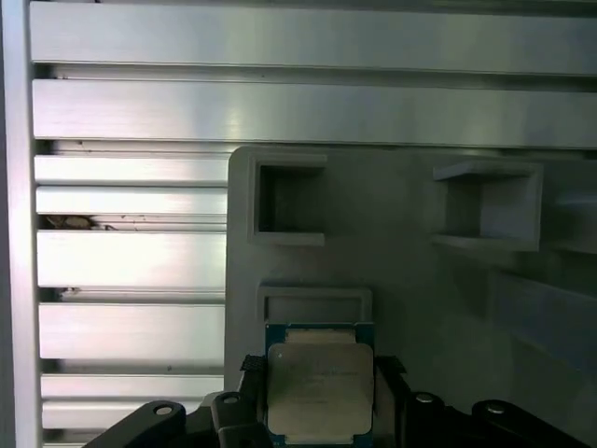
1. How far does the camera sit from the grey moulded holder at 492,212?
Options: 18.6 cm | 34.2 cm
18.6 cm
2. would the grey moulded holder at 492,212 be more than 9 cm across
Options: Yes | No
No
